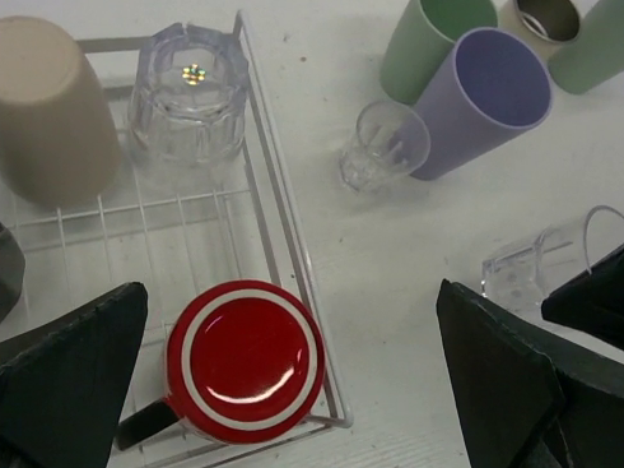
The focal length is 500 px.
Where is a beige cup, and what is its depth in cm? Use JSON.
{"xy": [40, 105], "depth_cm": 23.7}
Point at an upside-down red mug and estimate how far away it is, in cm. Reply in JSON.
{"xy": [246, 360], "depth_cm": 24.8}
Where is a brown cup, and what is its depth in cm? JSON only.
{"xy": [543, 15], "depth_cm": 50.6}
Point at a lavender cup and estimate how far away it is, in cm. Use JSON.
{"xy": [492, 98], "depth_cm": 42.0}
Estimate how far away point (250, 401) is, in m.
0.242
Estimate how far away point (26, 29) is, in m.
0.242
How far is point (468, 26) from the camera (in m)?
0.442
